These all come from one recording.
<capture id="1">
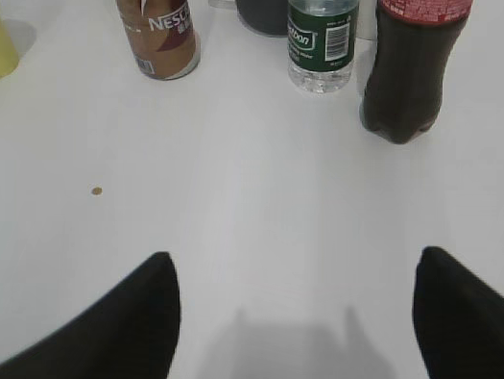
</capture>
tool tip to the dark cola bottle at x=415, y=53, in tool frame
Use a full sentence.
The displacement from the fingertips to the dark cola bottle at x=415, y=53 in the end-effector frame is 77 mm to the right, 27 mm up and 207 mm forward.
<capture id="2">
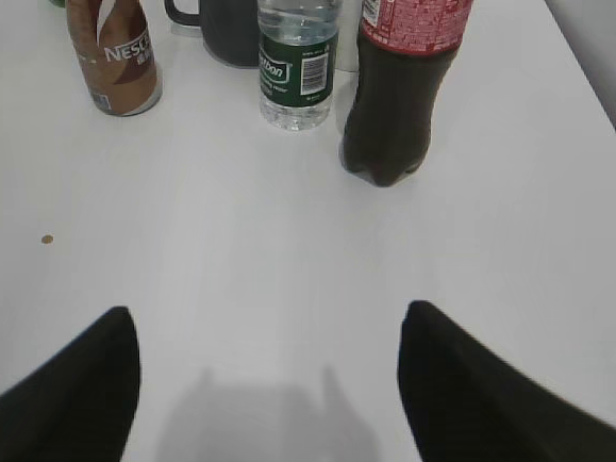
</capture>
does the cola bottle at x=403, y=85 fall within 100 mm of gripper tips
No
